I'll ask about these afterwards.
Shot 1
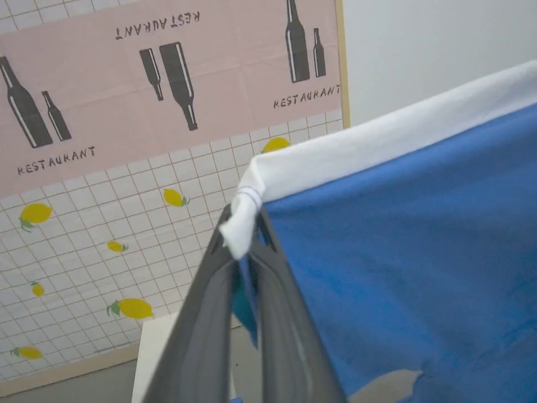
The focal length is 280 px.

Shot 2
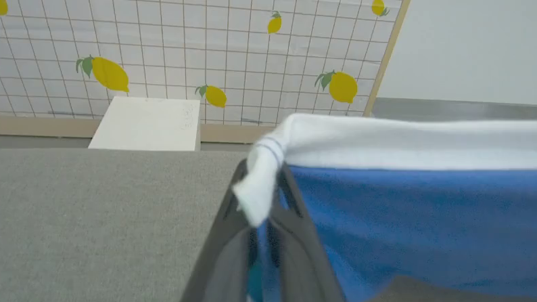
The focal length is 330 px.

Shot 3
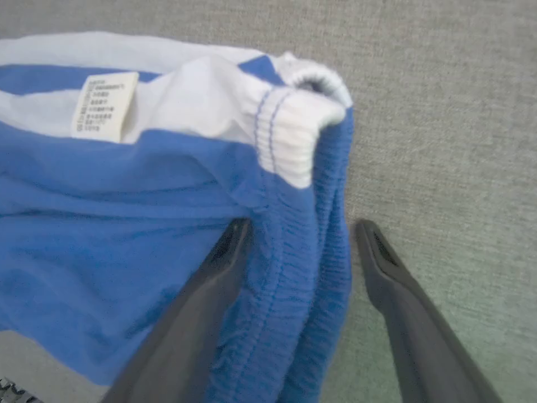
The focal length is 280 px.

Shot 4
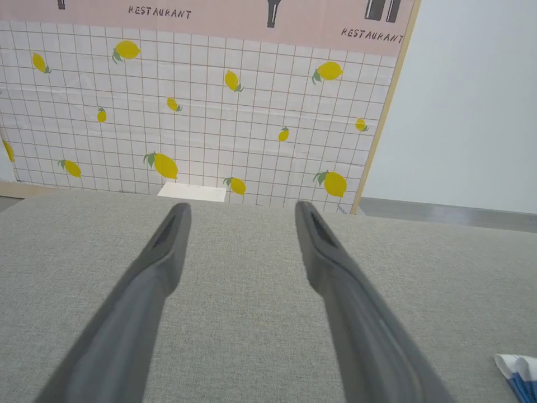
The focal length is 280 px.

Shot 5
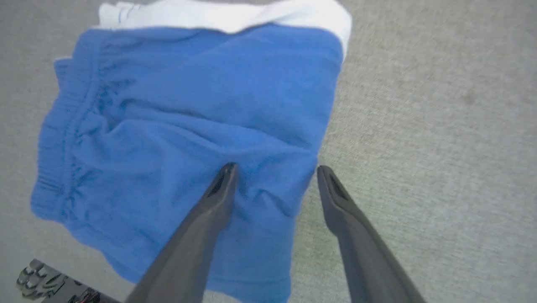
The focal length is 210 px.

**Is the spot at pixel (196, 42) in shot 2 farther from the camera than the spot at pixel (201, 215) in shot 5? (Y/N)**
Y

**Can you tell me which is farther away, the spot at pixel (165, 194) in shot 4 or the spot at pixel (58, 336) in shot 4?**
spot at pixel (165, 194) in shot 4

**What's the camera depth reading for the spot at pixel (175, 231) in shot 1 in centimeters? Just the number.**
68.1

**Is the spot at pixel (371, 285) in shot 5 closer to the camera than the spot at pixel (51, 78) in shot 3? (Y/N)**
Y

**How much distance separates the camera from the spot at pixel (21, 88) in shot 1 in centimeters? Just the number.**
45.5

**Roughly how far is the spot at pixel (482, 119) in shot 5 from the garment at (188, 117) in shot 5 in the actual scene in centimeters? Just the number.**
16.9

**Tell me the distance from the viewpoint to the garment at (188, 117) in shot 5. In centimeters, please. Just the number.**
11.9

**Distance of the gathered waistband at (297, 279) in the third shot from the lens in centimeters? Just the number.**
8.9

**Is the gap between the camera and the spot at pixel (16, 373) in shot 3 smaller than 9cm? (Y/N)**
N

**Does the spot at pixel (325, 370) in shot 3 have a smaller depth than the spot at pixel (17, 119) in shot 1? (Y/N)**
Y

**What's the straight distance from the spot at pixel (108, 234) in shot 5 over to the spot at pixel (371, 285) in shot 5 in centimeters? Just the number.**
14.3

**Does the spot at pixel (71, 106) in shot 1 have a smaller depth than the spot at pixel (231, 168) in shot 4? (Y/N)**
Y

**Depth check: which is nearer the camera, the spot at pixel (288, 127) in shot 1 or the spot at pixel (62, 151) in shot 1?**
spot at pixel (62, 151) in shot 1

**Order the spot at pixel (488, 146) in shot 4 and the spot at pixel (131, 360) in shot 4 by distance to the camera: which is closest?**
spot at pixel (131, 360) in shot 4

